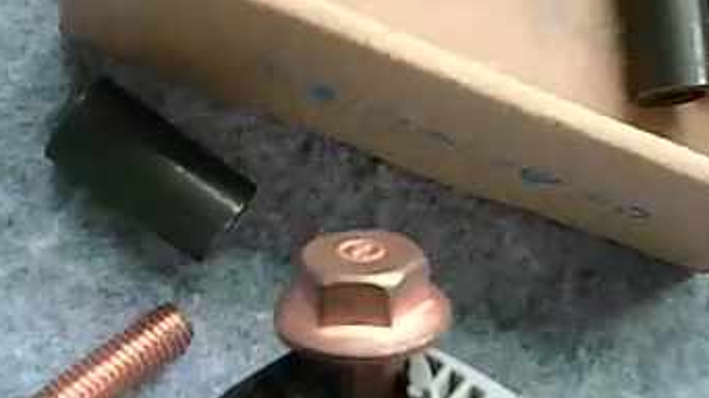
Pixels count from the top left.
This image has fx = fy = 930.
How wide is the black sleeve @ (146,168), for grasping purposes in m?
0.018 m
What's the real length of the black sleeve @ (146,168), longest dimension?
A. 0.016 m
B. 0.034 m
C. 0.072 m
B.
Looking at this photo, what's the depth of the cardboard box @ (452,131)?
A. 0.107 m
B. 0.397 m
C. 0.256 m
D. 0.165 m
D.
I want to know how far the copper bolt @ (363,301) is from the camera.
A. 0.179 m
B. 0.107 m
B.
